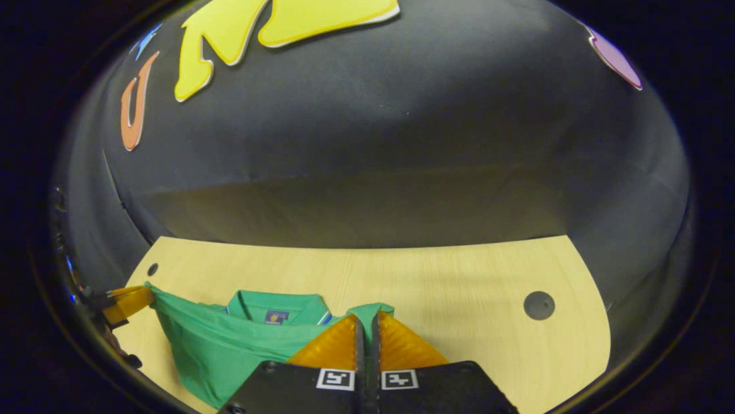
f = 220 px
Say the depth of point [358, 211]. Reply in plain English.
Answer: Maybe 279 millimeters.
Say the depth of point [291, 242]. Reply in plain English.
Answer: Maybe 363 millimeters.
Say the depth of point [301, 62]. Reply in plain English.
Answer: Maybe 153 millimeters.
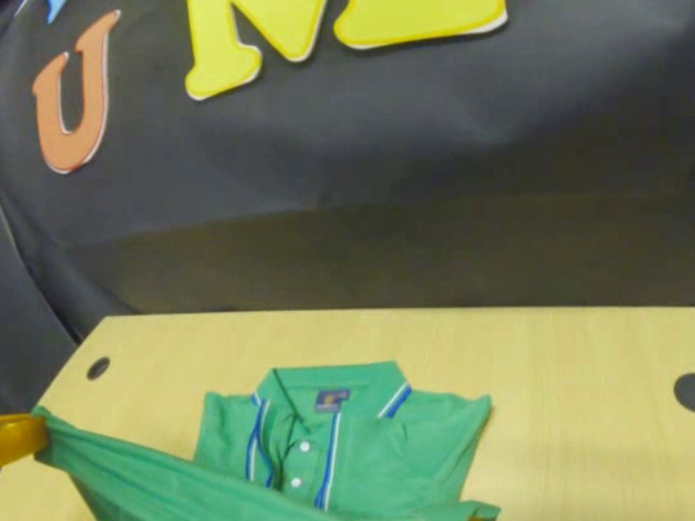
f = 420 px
Say the depth of point [285, 374]. Reply in plain English.
Answer: Maybe 461 millimeters.
Say the depth of point [642, 154]. Reply in plain English.
Answer: Maybe 275 millimeters.
Say the depth of point [400, 101]. Reply in plain English.
Answer: Maybe 337 millimeters.
